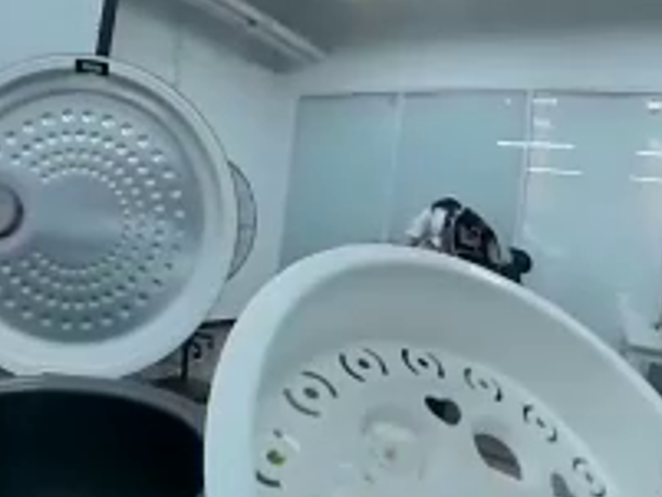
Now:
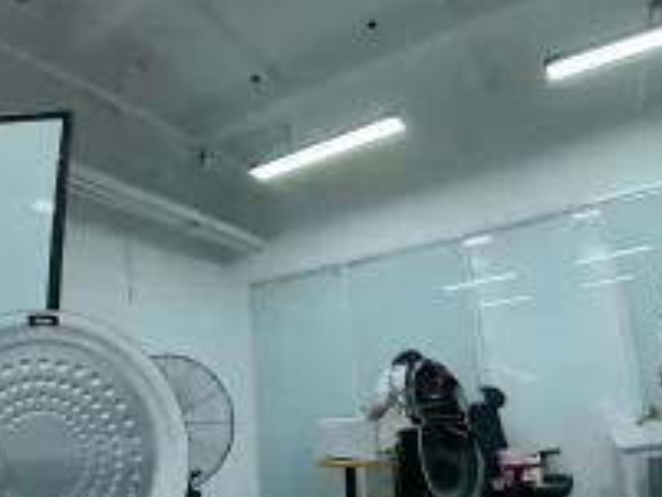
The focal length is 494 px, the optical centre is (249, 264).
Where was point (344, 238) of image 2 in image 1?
[406, 66]
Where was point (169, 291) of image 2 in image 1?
[216, 90]
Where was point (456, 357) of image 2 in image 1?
[495, 212]
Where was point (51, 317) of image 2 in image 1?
[101, 64]
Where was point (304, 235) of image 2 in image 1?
[366, 54]
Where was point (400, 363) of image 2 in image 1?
[439, 207]
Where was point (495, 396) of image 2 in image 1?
[522, 261]
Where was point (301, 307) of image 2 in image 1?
[347, 129]
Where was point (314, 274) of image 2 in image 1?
[368, 98]
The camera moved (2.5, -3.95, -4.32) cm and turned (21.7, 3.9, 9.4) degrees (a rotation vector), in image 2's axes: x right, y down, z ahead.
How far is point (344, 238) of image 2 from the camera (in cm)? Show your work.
Match in image 1: (406, 66)
Lens distortion: too large to triangulate
Depth: about 456.4 cm
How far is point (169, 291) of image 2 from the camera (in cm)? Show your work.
Match in image 1: (216, 90)
Lens distortion: small
With the camera's turn undone = (216, 90) rotated by (-21.7, -3.9, -9.4) degrees = (173, 292)
Disparity in x = 173 - 169 = 4 px, too small to triangulate
Depth: about 439.6 cm
